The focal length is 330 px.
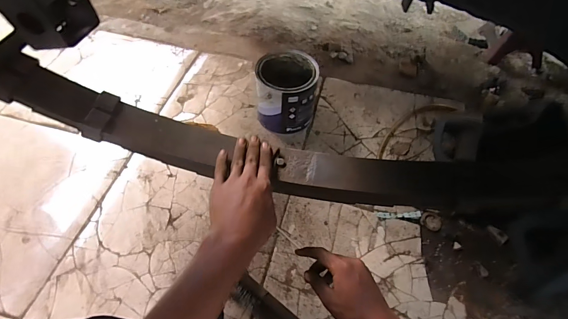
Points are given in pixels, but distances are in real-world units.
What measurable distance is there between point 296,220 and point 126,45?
0.77m

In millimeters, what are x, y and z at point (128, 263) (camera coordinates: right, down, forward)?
(-309, 208, 660)

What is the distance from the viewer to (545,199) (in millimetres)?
635

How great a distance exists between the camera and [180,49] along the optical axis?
3.291 feet

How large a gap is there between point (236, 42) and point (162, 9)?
31.7 cm

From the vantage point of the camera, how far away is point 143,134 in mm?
481

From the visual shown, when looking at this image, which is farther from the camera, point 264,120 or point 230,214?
point 264,120

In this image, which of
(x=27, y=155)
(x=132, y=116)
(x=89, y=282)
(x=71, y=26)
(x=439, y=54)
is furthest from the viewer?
(x=439, y=54)

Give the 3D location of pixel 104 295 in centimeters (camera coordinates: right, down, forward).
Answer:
(-33.7, 25.6, 62.4)

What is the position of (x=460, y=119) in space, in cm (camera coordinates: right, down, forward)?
(43.0, -9.7, 79.6)

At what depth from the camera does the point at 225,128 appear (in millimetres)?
848

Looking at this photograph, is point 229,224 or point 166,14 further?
point 166,14

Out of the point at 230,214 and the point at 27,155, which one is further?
the point at 27,155

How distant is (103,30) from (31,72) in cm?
70.6

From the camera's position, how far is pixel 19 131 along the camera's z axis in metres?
0.82

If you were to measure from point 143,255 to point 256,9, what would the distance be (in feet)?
2.75

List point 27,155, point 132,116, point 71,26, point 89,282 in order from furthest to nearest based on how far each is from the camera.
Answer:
point 27,155, point 89,282, point 132,116, point 71,26

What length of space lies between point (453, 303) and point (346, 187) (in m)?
0.35

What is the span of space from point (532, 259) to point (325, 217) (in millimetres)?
412

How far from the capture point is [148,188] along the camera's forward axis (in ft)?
2.46

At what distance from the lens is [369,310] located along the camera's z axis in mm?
444

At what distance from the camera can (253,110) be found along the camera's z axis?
89.2 cm

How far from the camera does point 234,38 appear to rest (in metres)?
1.04
